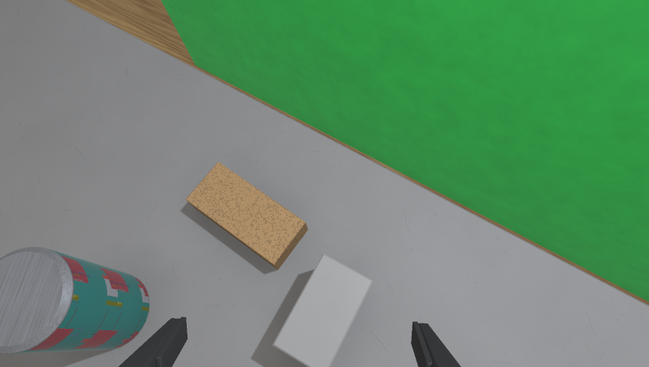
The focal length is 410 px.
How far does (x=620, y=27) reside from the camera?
1.775 feet

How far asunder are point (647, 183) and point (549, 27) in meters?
0.38

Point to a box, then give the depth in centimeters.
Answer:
(248, 215), 37.1 centimeters

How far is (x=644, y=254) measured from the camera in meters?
0.95

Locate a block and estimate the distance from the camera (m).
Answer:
[323, 313], 0.309 m

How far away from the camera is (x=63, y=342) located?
0.904ft

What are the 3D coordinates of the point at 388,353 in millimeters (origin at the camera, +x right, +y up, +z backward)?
(55, -146, -352)

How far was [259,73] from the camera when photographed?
1240 mm

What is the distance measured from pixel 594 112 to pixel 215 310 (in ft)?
2.19

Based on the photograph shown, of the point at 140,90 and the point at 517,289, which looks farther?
the point at 140,90

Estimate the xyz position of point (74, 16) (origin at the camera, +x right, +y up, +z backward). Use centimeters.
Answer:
(-30.2, 20.2, -49.9)

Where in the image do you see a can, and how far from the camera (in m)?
(66, 303), 0.260 m

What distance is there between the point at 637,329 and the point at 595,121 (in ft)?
1.49

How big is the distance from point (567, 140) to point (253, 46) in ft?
2.59

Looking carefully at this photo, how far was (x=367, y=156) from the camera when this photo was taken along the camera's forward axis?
4.316ft

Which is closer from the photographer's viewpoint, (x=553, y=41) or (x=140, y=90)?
(x=140, y=90)

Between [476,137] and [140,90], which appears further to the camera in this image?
[476,137]

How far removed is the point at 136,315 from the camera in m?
0.35

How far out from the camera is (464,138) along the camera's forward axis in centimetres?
94.7

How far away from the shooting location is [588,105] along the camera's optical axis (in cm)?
67.7
